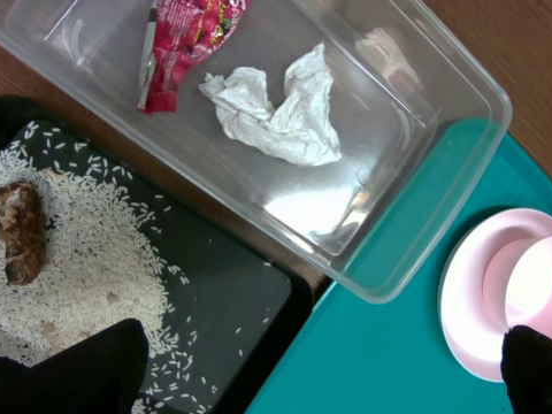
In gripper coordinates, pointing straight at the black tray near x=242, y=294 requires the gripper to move down.
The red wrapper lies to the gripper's left.
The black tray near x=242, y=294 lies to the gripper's left.
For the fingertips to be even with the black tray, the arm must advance 19cm.
